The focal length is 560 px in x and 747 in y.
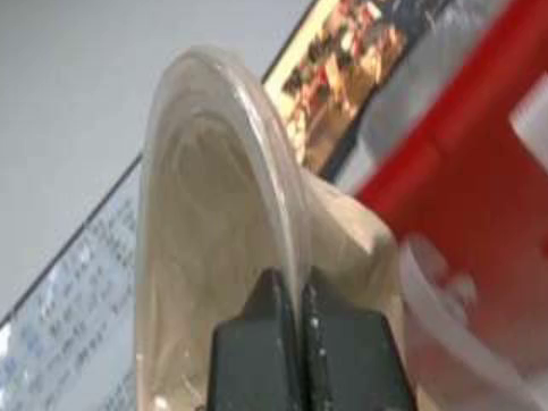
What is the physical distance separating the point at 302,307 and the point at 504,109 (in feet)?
0.575

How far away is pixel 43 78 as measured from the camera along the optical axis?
3.235 metres

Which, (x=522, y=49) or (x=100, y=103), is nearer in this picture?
(x=522, y=49)

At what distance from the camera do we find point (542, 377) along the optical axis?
0.343 m

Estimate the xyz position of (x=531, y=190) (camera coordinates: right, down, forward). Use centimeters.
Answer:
(12.6, -0.5, 27.9)

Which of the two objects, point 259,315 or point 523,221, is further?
point 523,221

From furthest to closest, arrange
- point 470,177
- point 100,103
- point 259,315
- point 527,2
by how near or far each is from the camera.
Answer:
point 100,103 > point 470,177 > point 527,2 > point 259,315

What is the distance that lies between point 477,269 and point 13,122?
3131 millimetres

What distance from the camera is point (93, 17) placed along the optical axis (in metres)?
3.620

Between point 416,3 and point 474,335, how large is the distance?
4.431 feet

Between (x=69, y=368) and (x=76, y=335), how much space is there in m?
0.128

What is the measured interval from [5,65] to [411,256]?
3332mm

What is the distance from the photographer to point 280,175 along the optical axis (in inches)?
5.48

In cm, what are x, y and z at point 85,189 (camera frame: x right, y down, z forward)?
(-103.5, -6.7, 300.8)

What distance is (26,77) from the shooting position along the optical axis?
3183 millimetres

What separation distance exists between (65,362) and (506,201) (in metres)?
2.438

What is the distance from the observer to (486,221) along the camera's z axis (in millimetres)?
296

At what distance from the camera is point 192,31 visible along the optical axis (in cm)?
392.6

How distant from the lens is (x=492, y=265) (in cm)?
31.1

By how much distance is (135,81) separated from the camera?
352.5 centimetres

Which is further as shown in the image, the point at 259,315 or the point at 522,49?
the point at 522,49

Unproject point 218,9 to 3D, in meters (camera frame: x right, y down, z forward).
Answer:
(-0.419, -1.081, 4.187)

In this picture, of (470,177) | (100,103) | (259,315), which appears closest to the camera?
(259,315)
